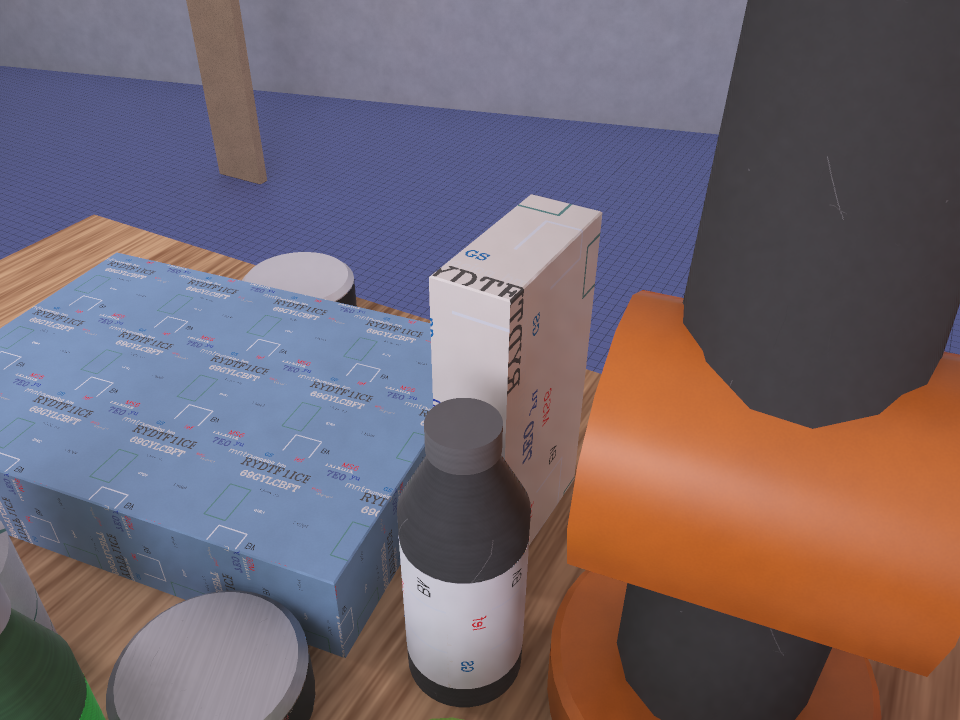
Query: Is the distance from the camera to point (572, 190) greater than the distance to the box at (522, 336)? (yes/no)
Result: yes
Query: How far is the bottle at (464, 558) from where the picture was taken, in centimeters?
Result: 31.4 centimeters from the camera.
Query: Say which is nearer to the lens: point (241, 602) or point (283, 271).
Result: Point (241, 602) is nearer the lens.
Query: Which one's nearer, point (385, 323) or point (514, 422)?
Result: Pretty sure it's point (514, 422).
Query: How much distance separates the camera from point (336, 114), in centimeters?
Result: Maybe 344.2 centimeters.
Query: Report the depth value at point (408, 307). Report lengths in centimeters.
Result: About 223.8 centimeters from the camera.
